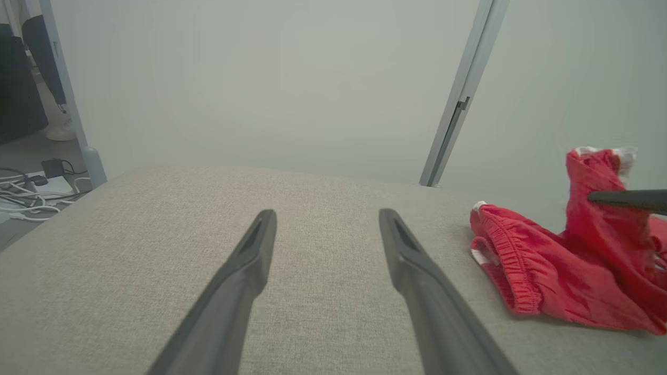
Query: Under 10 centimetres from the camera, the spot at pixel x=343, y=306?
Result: nope
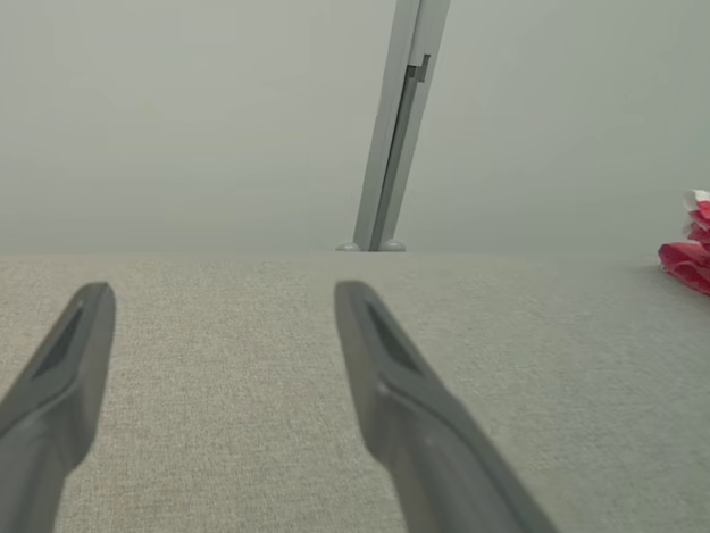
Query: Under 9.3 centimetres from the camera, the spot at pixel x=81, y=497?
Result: nope
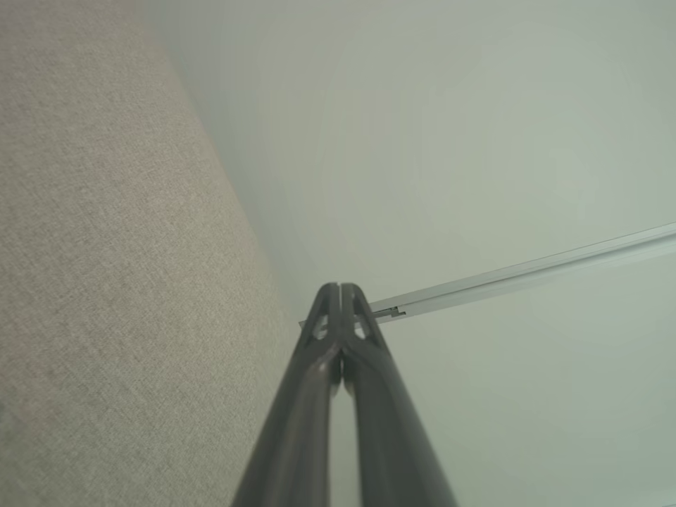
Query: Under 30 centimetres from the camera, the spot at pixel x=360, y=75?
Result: nope
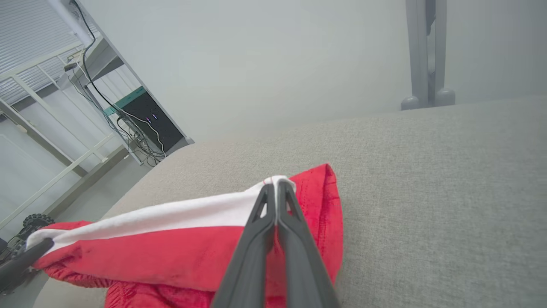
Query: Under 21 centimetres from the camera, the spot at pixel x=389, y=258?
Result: yep
